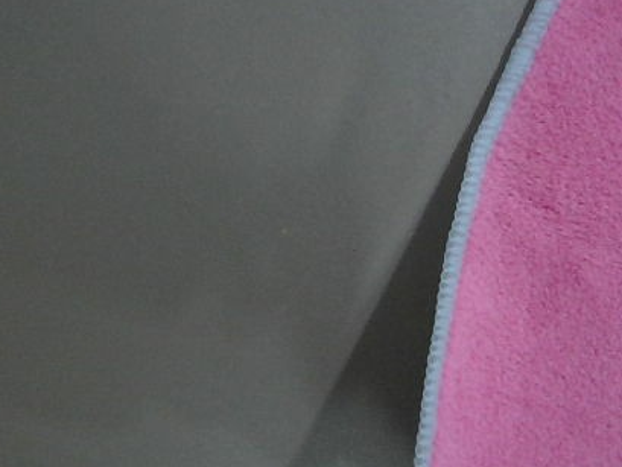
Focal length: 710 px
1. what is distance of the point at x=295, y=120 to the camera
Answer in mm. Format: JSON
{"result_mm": 193}
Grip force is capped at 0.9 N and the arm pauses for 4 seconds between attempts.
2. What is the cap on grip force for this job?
The grip force is capped at 0.9 N.
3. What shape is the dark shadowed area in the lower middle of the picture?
A long, narrow wedge
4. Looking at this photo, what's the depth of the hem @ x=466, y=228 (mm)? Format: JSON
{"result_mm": 201}
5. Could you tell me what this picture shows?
A fuzzy pink cloth with a pale blue stitched edge lies along the right side, next to a plain grey surface with a darker shadowed area between them.
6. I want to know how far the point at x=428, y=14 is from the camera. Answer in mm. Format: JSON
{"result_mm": 197}
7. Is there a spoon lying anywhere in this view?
No, there is no spoon in view.
